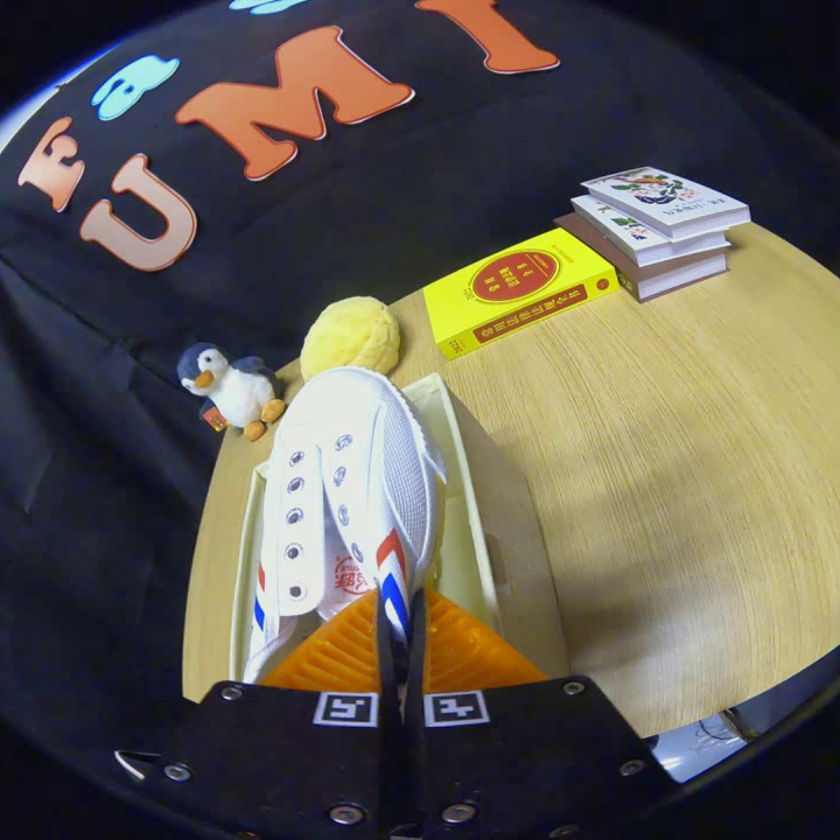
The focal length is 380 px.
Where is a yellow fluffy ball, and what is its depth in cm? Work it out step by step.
Pixel: (354, 336)
Opposite edges: (305, 340), (399, 332)
Apparent span = √((399 − 305)² + (340 − 332)²) = 94 px
Physical span ≈ 14.3 cm
Distance = focal length × physical span / apparent span = 380 × 14.3 / 94 = 57.8 cm
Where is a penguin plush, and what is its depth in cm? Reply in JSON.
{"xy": [239, 386], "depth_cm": 67.3}
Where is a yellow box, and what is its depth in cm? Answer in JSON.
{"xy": [545, 275], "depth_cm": 46.5}
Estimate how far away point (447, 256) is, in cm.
72.3
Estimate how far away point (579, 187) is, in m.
0.536
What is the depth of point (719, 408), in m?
0.267
